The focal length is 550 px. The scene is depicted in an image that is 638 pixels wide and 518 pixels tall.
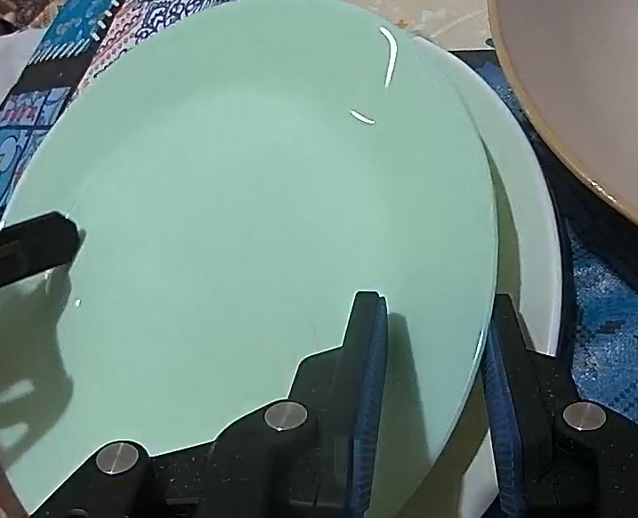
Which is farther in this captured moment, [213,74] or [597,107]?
[213,74]

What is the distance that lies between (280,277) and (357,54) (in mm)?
68

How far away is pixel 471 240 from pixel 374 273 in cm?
2.8

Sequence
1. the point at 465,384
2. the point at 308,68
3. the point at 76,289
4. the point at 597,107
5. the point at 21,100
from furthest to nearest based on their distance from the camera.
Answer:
1. the point at 21,100
2. the point at 76,289
3. the point at 308,68
4. the point at 597,107
5. the point at 465,384

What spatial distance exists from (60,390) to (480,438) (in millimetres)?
135

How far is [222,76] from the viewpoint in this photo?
18.1 centimetres

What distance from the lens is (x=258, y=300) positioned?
6.10 inches

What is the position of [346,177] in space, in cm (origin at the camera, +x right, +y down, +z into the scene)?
(0.8, -2.2, 15.2)

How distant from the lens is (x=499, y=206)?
0.13 m

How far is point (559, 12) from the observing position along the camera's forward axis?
135 millimetres

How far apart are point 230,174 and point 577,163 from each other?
0.11 metres

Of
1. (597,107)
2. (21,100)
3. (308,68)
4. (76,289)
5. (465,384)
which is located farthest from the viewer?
(21,100)

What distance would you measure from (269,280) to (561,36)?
10.8 centimetres

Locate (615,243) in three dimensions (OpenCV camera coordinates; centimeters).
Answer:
(7.9, -0.3, 13.3)

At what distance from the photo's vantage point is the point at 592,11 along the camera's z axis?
14.4 cm

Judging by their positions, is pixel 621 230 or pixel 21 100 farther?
pixel 21 100

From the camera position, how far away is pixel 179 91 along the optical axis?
0.19 meters

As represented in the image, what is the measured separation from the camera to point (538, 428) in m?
0.07

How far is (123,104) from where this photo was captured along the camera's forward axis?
0.644ft

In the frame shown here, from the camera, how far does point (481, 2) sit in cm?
17.6

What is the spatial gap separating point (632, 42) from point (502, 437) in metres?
0.14

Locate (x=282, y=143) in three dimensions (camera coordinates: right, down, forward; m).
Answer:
(-0.012, -0.035, 0.167)

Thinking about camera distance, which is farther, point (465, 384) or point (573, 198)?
point (573, 198)
